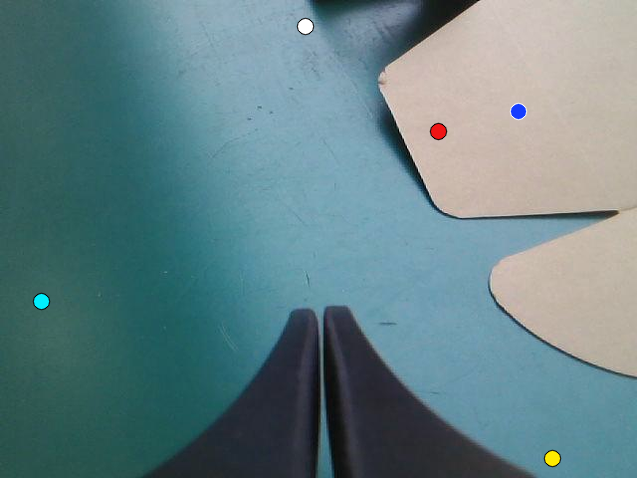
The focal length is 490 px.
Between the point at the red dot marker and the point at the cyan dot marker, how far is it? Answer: 26 centimeters
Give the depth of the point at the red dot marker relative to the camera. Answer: 32 centimeters
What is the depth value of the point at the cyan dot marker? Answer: 29 centimeters
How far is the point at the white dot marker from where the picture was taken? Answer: 42 centimeters
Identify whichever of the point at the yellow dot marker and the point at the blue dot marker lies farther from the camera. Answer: the point at the blue dot marker
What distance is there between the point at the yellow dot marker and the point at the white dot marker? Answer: 35 centimeters
